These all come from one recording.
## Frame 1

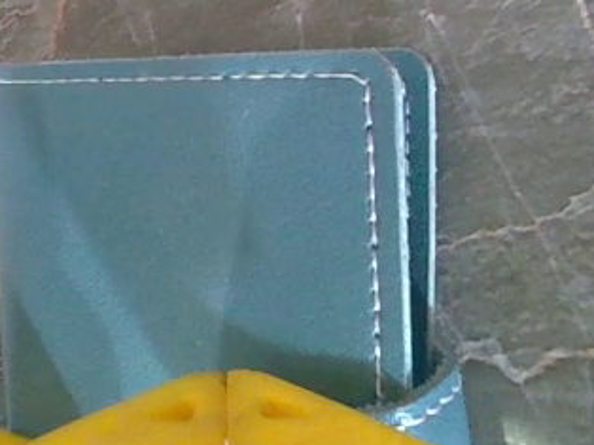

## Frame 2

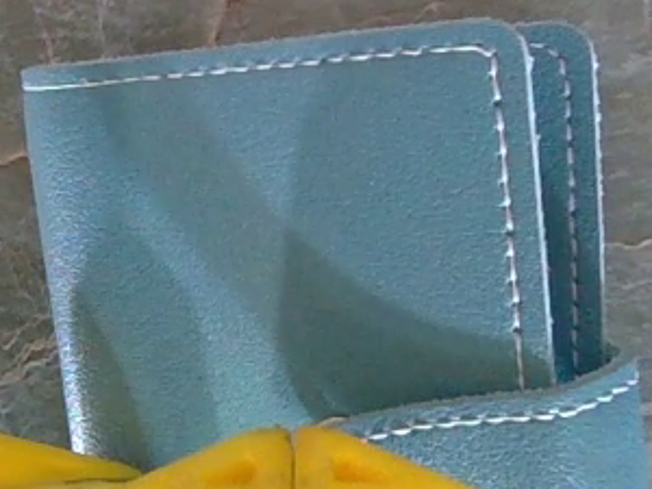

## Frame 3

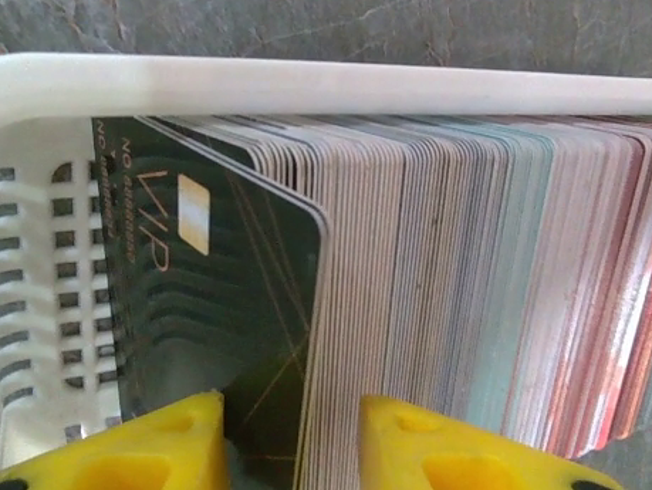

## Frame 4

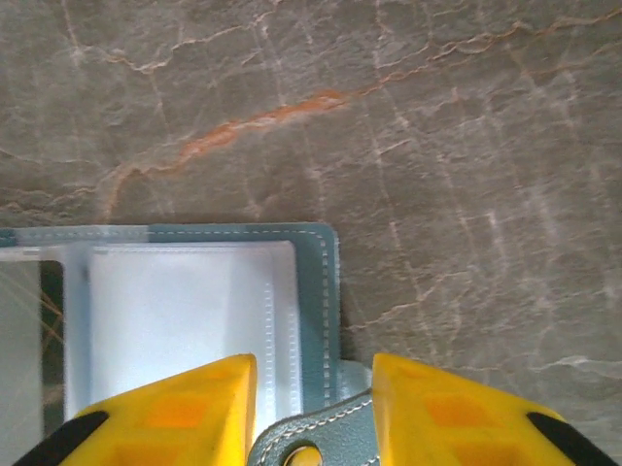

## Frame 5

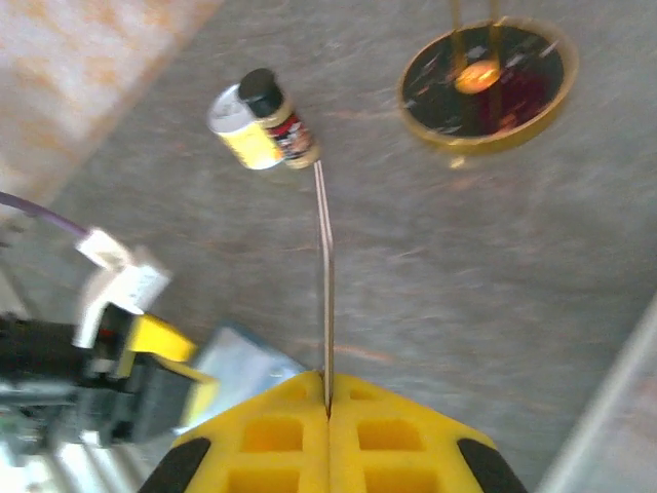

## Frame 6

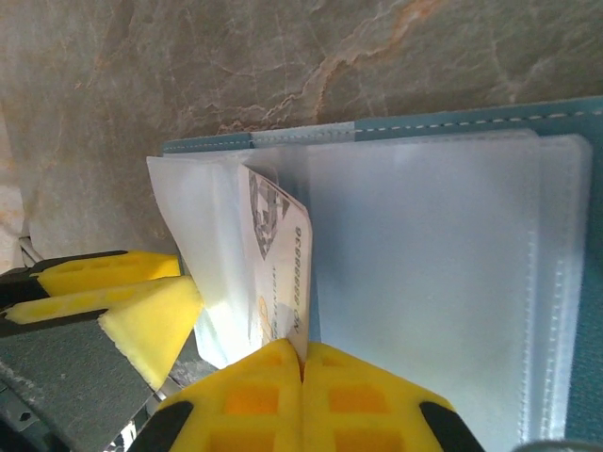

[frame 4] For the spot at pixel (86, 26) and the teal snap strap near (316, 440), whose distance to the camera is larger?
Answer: The spot at pixel (86, 26) is deeper.
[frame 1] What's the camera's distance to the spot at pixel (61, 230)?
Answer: The spot at pixel (61, 230) sits about 11.8 cm away.
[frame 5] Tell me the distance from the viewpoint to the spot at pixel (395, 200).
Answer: 37.4 cm, roughly.
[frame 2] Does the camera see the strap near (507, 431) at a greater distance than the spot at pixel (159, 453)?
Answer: No.
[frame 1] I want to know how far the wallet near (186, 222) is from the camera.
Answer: Depth: 10.6 cm.
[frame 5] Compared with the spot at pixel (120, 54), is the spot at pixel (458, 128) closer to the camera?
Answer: Yes.
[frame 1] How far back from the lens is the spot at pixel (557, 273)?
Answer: Its depth is about 10.6 cm.
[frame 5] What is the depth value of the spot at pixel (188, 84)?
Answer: Close to 60.0 cm.
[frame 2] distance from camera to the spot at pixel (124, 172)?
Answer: It's about 11.2 cm away.
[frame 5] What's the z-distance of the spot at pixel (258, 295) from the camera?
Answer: Estimated at 38.4 cm.
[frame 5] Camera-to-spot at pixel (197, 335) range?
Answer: The camera is 38.9 cm from the spot at pixel (197, 335).
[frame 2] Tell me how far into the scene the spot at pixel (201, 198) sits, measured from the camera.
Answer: About 11.0 cm.
